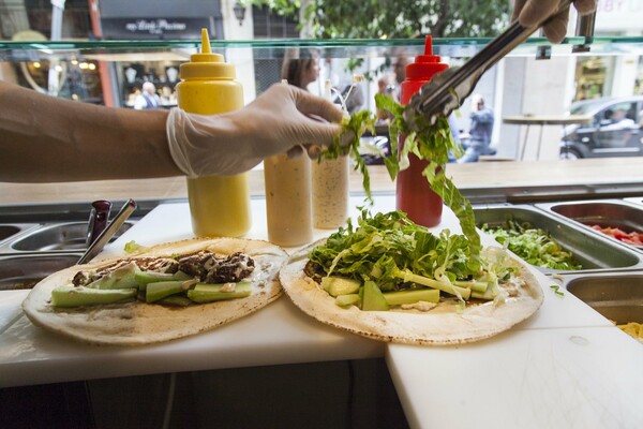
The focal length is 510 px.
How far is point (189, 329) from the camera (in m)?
0.45
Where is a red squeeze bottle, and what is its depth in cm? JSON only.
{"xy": [413, 175], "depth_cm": 68.9}
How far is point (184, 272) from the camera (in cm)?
53.4
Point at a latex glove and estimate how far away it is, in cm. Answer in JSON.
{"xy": [250, 131], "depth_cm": 49.6}
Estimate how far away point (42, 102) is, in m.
0.44
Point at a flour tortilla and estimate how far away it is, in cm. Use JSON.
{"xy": [151, 313], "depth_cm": 48.6}
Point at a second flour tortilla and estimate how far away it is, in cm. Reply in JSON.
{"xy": [410, 320], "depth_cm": 45.9}
